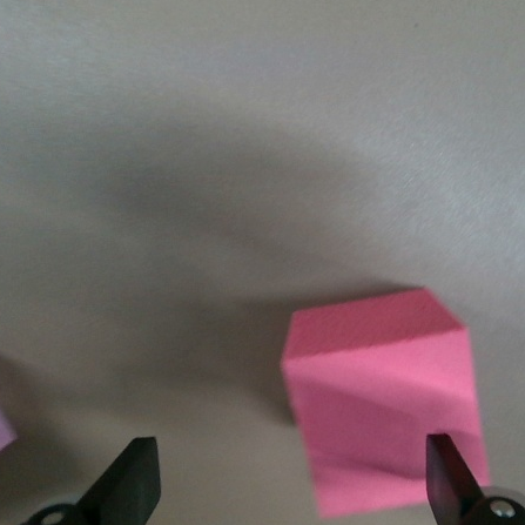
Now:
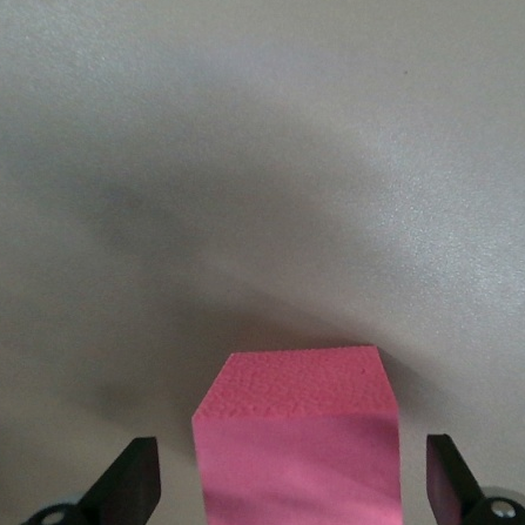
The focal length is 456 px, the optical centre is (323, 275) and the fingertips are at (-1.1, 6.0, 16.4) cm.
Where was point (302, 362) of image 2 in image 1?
[364, 308]
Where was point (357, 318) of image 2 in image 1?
[406, 266]
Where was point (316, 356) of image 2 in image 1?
[375, 302]
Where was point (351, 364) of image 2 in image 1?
[410, 304]
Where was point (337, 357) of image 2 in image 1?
[395, 300]
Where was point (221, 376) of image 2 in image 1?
[293, 329]
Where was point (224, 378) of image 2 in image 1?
[297, 330]
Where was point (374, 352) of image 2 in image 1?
[428, 292]
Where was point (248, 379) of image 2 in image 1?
[320, 327]
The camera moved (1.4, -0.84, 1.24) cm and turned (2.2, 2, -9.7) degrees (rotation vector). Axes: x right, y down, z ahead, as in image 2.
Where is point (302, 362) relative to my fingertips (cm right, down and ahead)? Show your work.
Same point in image 1: (364, 308)
Lens distortion: small
Without the rotation = (364, 308) rotated by (-2.2, -2, 9.7) degrees = (341, 331)
Disparity in x = 341 - 302 = 39 px
Pixels from centre = 341 - 323 = 18 px
Depth = (focal length * move right - pixels from centre * move ahead) / disparity = (456 * 1.4 - 18 * 1.24) / 39 = (638.4 - 22.32) / 39 = 616.08 / 39 = 15.8 cm
Right of the camera = (x - centre x) * depth / focal length = (302 - 323) * 15.8 / 456 = -0.7 cm
Down from the camera = (y - centre y) * depth / focal length = (362 - 275) * 15.8 / 456 = 3.0 cm
From the fingertips = (right, down, depth) - fingertips = (-0.7, 3.0, 15.8) - (-1.1, 6.0, 16.4) = (0.4, -3.0, -0.6) cm
Between the fingers? no
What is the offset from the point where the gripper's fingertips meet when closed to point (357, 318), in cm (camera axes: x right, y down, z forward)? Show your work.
Same point in image 1: (406, 266)
Lens distortion: small
Without the rotation = (406, 266) rotated by (-2.2, -2, 9.7) degrees = (389, 296)
Disparity in x = 389 - 357 = 32 px
Pixels from centre = 389 - 323 = 66 px
Depth = (focal length * move right - pixels from centre * move ahead) / disparity = (456 * 1.4 - 66 * 1.24) / 32 = (638.4 - 81.84) / 32 = 556.56 / 32 = 17.4 cm
Right of the camera = (x - centre x) * depth / focal length = (357 - 323) * 17.4 / 456 = 1.3 cm
Down from the camera = (y - centre y) * depth / focal length = (318 - 275) * 17.4 / 456 = 1.6 cm
From the fingertips = (right, down, depth) - fingertips = (1.3, 1.6, 17.4) - (-1.1, 6.0, 16.4) = (2.4, -4.4, 1.0) cm
Between the fingers? no
